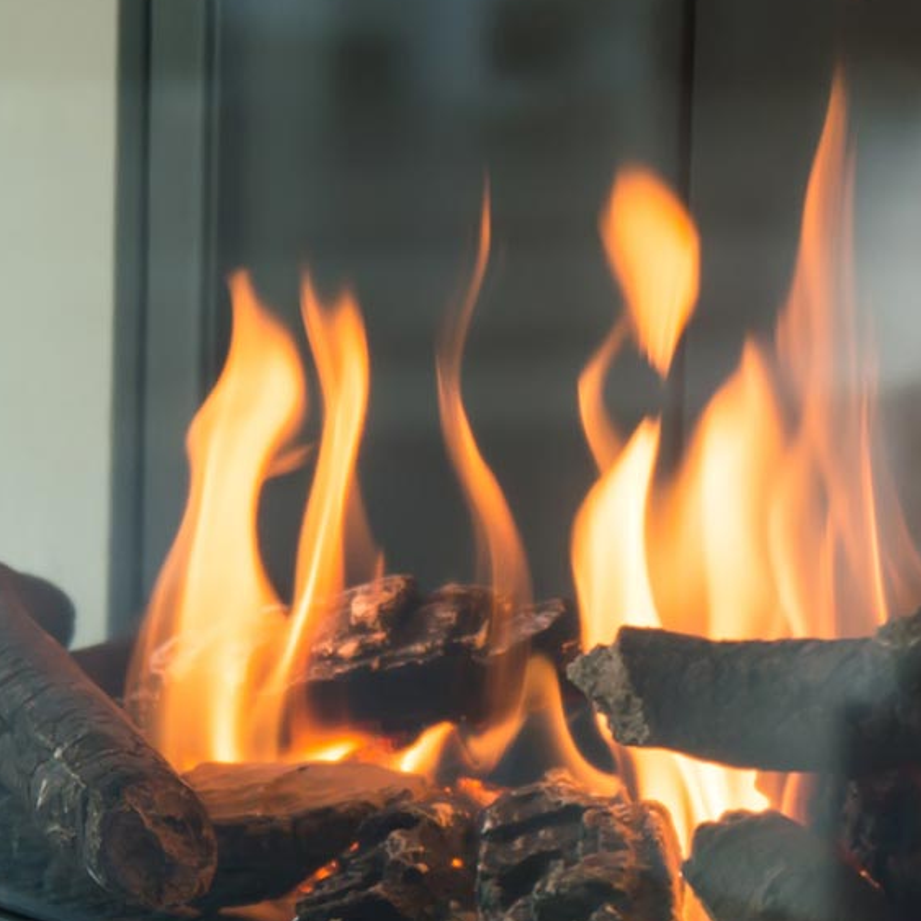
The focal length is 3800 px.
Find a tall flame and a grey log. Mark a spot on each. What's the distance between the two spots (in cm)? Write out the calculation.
Tall flame: pixel (223, 552), depth ≈ 157.1 cm
Grey log: pixel (38, 720), depth ≈ 161.8 cm
Gap across the image ≈ 11.1 cm
Depth gap = 161.8 - 157.1 = 4.7 cm
Total distance = sqrt(gap across the image^2 + depth gap^2) = sqrt(11.1^2 + 4.7^2) = 12.1 cm
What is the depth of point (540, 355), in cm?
142.9
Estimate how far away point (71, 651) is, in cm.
162.0
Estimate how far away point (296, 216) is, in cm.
152.2
